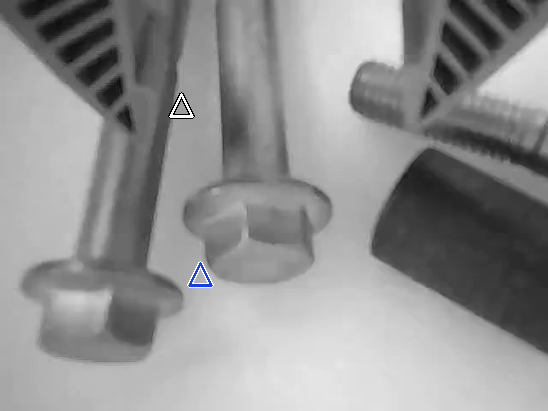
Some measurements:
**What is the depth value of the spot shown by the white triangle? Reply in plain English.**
Approximately 13.8 centimetres.

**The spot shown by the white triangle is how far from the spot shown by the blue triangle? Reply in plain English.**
approx 6.7 centimetres

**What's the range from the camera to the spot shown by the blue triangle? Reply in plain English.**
15.8 centimetres.

